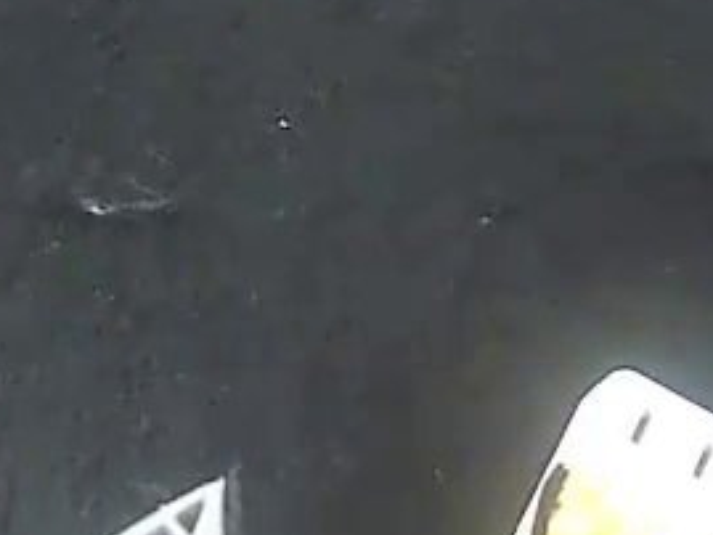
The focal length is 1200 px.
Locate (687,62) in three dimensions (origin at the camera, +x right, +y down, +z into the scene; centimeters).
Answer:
(7.0, -4.3, 26.0)

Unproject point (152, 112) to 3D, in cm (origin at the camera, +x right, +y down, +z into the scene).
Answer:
(-4.0, -3.0, 24.0)

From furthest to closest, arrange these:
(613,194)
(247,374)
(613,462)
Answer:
(613,194), (247,374), (613,462)

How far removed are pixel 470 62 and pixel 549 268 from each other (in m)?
0.049

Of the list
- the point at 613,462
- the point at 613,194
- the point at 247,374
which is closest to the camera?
the point at 613,462

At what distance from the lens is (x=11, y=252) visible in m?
0.224

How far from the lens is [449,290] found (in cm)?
23.0

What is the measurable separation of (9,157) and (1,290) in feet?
0.091

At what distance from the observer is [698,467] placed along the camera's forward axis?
199mm

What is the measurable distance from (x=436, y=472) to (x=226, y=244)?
0.192 feet

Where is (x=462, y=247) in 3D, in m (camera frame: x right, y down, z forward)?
(0.021, -0.004, 0.234)

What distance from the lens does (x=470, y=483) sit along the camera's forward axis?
0.701 feet

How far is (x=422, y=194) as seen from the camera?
0.783 ft

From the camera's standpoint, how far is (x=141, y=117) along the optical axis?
9.43 inches

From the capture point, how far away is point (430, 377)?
222 mm

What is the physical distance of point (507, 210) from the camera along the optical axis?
23.9cm

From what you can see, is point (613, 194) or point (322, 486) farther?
point (613, 194)

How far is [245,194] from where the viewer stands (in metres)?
0.234

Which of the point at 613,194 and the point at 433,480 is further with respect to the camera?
the point at 613,194

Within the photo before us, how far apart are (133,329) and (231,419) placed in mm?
25

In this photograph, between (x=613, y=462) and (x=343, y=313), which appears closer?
(x=613, y=462)

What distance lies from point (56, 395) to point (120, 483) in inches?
0.78

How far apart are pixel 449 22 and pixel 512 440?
9.2 centimetres
